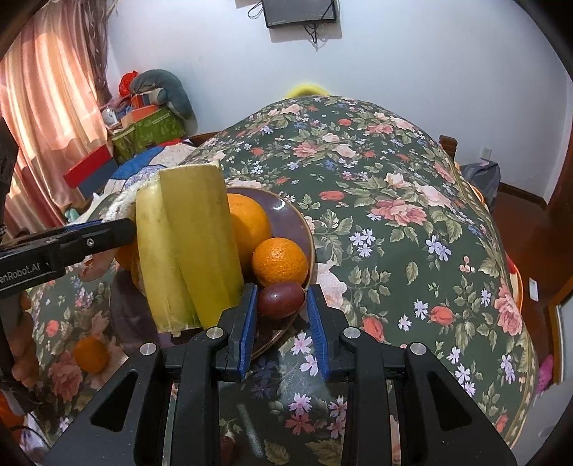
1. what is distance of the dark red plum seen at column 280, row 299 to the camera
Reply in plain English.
About 11.1 cm.
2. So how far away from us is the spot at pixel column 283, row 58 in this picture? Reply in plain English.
99.4 cm from the camera.
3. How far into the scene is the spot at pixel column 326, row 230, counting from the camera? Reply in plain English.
Somewhere near 18.8 cm.
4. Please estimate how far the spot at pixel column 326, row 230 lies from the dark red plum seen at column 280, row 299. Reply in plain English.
I get 9.5 cm.
